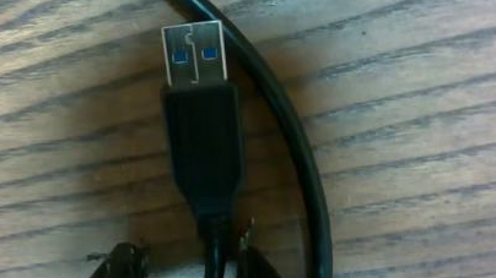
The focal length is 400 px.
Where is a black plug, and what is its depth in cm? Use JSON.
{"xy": [200, 96], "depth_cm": 8.2}
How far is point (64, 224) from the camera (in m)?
0.102
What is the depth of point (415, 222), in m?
0.093
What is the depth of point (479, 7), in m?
0.086
